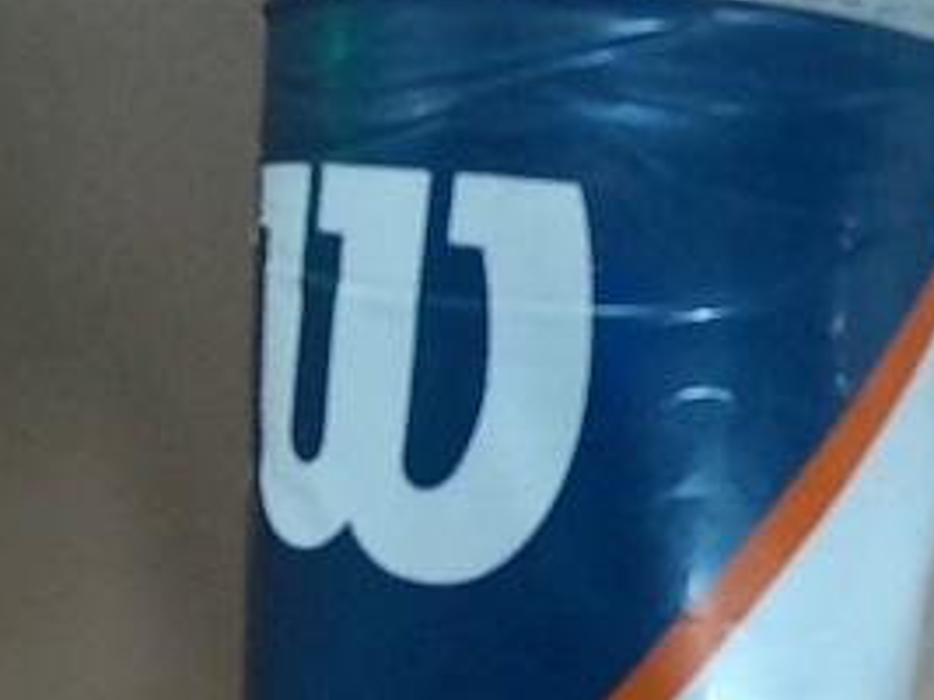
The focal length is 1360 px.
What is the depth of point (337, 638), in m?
0.094
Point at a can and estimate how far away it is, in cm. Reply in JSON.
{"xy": [631, 201], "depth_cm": 8.5}
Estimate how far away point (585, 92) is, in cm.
8.4
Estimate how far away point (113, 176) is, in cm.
23.4
